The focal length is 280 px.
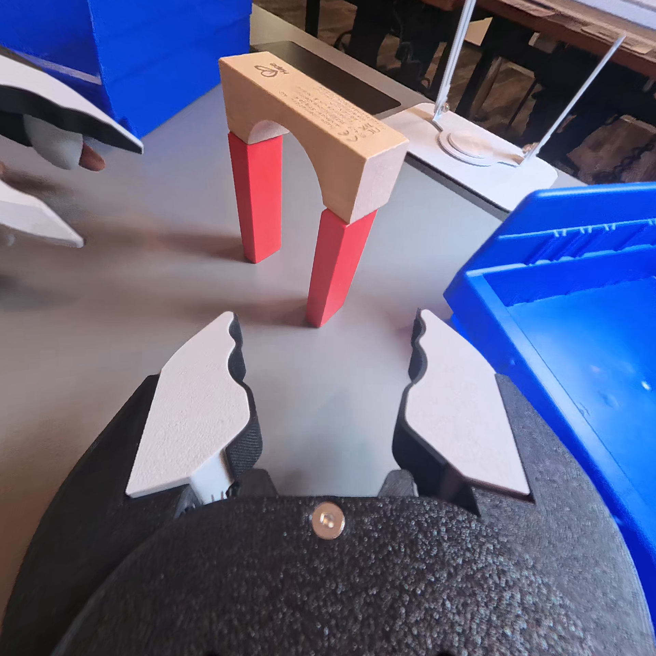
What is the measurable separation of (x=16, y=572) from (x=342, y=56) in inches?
28.17

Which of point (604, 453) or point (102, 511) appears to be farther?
point (604, 453)

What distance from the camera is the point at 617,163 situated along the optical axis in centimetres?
219.0

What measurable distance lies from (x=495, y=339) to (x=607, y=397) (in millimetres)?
126

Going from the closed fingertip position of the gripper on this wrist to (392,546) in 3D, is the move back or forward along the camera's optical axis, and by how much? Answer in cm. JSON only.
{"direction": "back", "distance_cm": 9.8}

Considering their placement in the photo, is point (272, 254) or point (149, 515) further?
point (272, 254)

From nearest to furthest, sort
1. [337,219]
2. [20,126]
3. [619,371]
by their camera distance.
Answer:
[337,219]
[20,126]
[619,371]

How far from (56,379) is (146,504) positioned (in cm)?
15.4

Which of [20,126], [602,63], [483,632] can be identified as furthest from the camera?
[602,63]

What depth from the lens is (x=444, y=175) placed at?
1.103 feet

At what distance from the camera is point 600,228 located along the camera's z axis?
0.182 meters

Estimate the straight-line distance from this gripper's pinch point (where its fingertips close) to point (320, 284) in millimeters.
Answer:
26

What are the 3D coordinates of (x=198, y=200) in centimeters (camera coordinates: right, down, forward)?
(-11.7, -11.5, 24.8)

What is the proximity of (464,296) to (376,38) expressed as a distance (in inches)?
95.72

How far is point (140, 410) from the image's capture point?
0.075 m

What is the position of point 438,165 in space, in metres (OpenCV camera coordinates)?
(0.135, -0.199, 0.338)

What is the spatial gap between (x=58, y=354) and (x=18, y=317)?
39 mm

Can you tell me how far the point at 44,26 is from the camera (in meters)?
0.308

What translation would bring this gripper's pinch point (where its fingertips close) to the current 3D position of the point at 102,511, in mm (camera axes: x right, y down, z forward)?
(-44, 45, -90)

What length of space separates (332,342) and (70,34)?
0.469m

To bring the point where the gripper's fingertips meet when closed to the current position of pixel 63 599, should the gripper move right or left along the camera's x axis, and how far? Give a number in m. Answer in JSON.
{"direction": "left", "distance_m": 0.042}

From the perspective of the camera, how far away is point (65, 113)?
17.0 cm

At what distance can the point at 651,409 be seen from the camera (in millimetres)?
206

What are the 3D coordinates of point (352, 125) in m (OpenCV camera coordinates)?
(0.010, -0.082, 0.111)

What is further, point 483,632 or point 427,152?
point 427,152

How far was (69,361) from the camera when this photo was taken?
162 mm

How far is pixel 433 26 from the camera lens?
1336 millimetres
